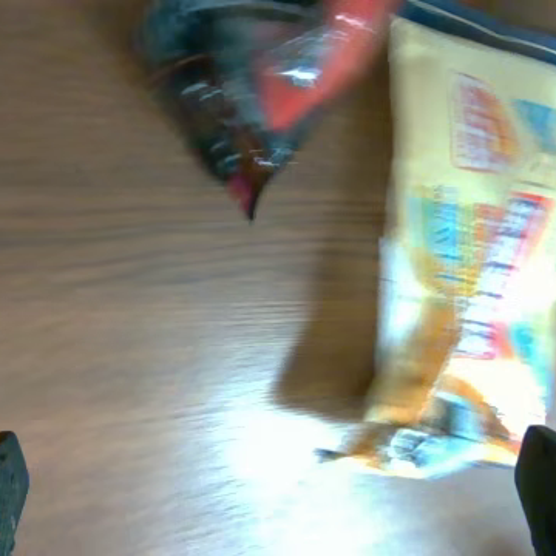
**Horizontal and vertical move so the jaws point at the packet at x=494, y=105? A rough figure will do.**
That's 10 cm to the right and 4 cm up.

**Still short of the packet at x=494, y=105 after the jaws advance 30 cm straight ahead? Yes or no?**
no

